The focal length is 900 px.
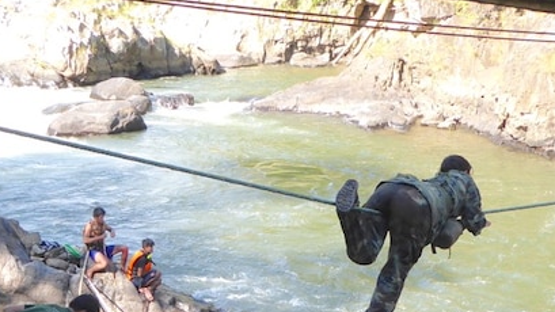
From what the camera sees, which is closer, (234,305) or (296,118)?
(234,305)

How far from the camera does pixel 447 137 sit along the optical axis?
26.6 meters

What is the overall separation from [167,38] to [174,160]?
51.2ft

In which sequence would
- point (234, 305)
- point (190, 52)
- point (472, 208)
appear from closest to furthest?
point (472, 208) < point (234, 305) < point (190, 52)

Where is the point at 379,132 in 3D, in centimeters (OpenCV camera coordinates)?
(303, -70, 2732)

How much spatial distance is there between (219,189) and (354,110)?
28.0ft

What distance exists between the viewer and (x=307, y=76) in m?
37.4

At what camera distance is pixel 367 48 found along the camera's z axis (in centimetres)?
3304

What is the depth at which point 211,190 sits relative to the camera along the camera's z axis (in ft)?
71.1

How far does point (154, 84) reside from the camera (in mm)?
35048

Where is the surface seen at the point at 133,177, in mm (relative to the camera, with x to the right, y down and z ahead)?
(-3683, 536, 22869)

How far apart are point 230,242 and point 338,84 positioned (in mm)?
14056

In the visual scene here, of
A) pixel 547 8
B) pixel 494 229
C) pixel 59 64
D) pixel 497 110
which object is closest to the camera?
pixel 547 8

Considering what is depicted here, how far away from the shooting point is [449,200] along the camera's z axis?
6.32m

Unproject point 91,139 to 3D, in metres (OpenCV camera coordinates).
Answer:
(-5.24, -0.48, 25.16)

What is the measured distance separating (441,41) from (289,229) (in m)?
12.9

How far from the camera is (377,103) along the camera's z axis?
29.0 m

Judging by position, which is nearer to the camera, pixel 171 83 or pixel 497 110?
pixel 497 110

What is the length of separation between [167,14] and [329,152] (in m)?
19.5

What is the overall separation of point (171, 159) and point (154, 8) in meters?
20.2

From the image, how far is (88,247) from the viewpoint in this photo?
45.1 ft

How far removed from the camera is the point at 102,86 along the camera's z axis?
30.2 metres

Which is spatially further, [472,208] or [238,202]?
[238,202]
